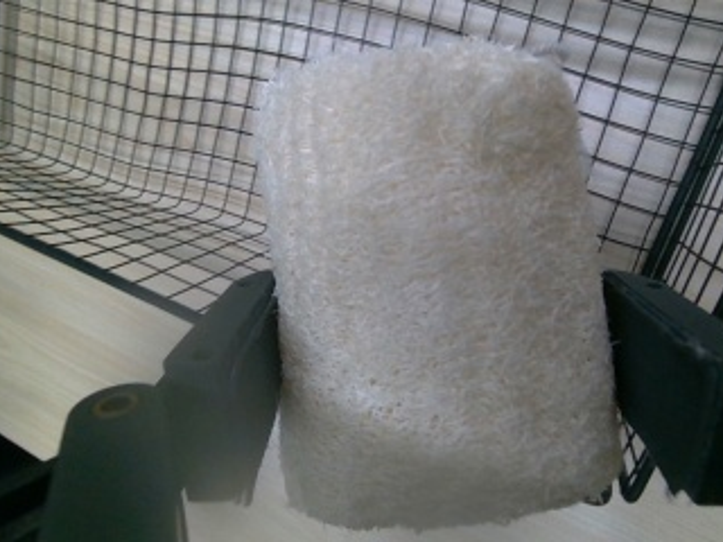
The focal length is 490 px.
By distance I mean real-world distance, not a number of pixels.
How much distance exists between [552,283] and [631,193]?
0.118 m

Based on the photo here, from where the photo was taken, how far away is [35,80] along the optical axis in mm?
289

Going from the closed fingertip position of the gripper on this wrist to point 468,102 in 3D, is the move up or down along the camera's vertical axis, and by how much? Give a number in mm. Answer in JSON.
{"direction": "up", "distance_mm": 32}

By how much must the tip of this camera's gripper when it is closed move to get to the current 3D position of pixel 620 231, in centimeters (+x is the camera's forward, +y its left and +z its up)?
(6.2, -7.8, 2.1)

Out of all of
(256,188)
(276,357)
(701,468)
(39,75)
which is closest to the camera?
(701,468)

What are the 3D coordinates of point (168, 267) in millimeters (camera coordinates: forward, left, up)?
(269, 102, 2)

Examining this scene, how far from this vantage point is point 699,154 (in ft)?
0.514

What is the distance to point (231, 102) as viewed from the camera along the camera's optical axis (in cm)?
23.5

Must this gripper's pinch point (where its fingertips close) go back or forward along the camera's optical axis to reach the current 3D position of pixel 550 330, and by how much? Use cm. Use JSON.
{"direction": "back", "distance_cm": 3.4}

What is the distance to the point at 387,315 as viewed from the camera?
77mm

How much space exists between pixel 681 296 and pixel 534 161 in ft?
0.119

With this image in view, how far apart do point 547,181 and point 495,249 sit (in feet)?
0.045

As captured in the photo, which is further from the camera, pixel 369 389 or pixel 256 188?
pixel 256 188

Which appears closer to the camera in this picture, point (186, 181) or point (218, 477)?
point (218, 477)

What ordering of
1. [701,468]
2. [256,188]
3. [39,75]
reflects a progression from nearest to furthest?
[701,468], [256,188], [39,75]

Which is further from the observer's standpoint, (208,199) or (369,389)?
(208,199)

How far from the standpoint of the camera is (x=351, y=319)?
0.078m

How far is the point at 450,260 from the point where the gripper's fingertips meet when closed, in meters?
0.038

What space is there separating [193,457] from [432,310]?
1.58 inches

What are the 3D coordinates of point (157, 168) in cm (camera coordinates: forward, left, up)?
(26.2, 10.5, 5.3)

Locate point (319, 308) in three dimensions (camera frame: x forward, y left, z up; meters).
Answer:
(0.080, 0.007, -0.006)

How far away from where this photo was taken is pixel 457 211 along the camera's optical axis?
74mm

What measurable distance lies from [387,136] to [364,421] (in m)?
0.044

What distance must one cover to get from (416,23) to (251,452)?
0.173 m

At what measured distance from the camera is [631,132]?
0.545 ft

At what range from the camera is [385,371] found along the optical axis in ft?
0.254

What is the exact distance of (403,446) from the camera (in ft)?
0.253
